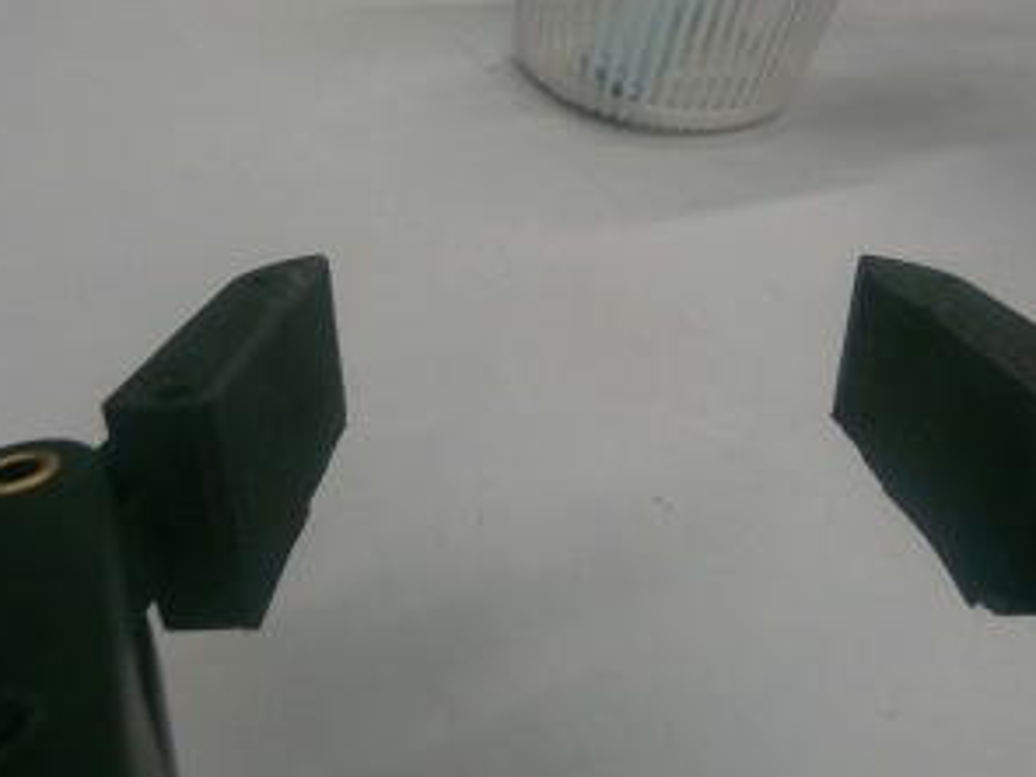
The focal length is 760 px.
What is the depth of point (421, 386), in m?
0.186
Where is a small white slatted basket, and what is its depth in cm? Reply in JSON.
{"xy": [677, 26], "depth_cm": 26.7}
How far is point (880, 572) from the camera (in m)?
0.173
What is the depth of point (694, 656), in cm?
15.1
